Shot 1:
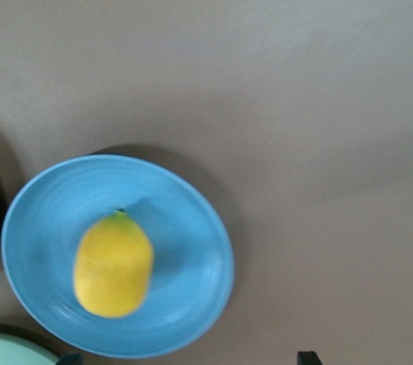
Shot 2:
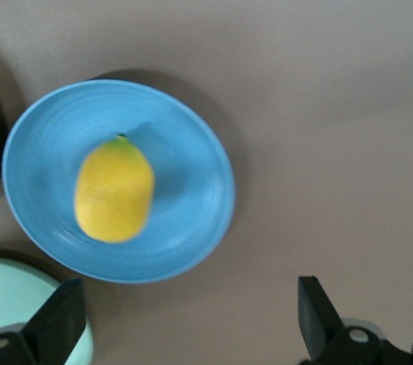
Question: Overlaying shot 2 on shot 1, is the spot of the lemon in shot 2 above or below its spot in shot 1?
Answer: above

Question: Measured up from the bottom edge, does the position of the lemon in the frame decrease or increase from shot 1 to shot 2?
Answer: increase

